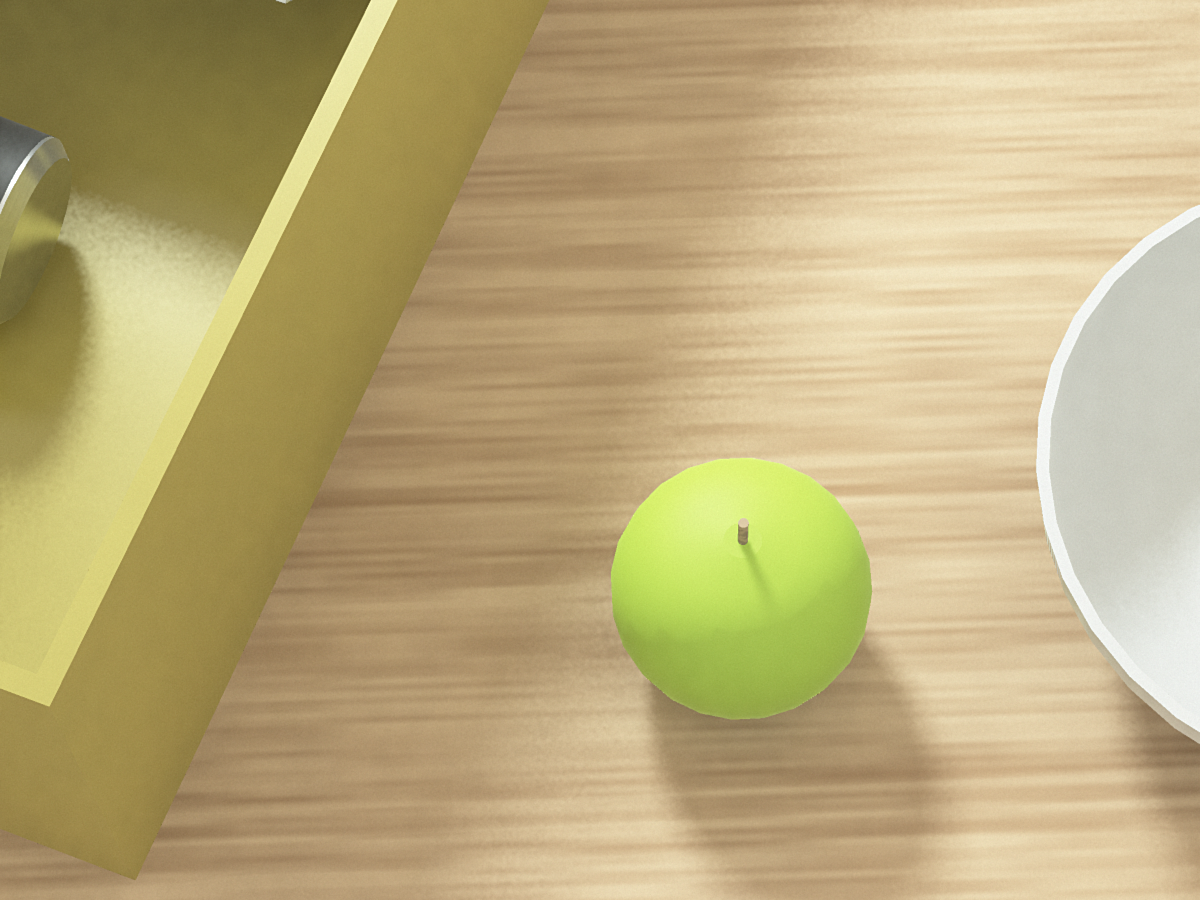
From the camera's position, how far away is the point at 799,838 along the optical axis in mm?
806

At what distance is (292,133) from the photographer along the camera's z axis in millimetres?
891

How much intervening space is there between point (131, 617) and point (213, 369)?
5.8cm

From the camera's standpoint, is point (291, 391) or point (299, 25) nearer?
point (291, 391)

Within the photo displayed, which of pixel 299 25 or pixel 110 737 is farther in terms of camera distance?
pixel 299 25

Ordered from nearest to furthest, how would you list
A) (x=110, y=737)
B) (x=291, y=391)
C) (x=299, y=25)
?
1. (x=110, y=737)
2. (x=291, y=391)
3. (x=299, y=25)

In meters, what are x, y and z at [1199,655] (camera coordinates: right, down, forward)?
(0.148, 0.051, 0.815)

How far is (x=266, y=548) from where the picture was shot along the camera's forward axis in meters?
0.819

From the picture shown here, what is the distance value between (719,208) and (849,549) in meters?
0.133

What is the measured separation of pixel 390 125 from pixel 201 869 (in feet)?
0.615

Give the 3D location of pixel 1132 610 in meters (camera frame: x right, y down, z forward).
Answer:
(0.131, 0.040, 0.813)

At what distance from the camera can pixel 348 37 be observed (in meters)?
0.903

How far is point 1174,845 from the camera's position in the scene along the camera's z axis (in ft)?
2.634

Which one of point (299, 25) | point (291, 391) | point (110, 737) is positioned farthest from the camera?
point (299, 25)

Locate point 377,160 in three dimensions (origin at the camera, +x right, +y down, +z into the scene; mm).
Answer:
(-54, -70, 799)

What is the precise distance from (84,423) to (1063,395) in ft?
0.827

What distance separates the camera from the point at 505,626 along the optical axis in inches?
32.74

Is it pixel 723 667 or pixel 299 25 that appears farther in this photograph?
pixel 299 25

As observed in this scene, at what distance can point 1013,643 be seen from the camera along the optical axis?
826 millimetres

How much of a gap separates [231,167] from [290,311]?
12.7 cm

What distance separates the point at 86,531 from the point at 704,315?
0.559ft

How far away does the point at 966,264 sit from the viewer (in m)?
0.872

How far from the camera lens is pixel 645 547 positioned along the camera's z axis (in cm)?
78.5
